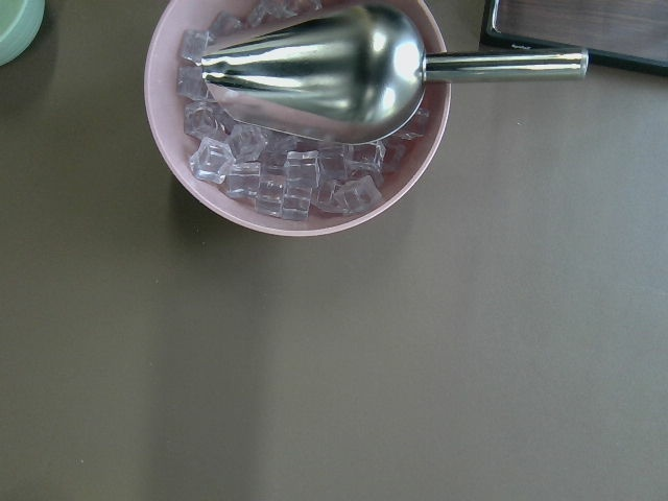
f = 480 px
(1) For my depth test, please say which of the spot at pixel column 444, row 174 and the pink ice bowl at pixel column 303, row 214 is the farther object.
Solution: the spot at pixel column 444, row 174
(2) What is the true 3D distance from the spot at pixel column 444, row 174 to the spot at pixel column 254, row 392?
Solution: 242 millimetres
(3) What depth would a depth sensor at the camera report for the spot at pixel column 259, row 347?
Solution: 400 millimetres
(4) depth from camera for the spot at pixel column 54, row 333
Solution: 396 millimetres
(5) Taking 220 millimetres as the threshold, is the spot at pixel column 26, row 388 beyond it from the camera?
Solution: yes
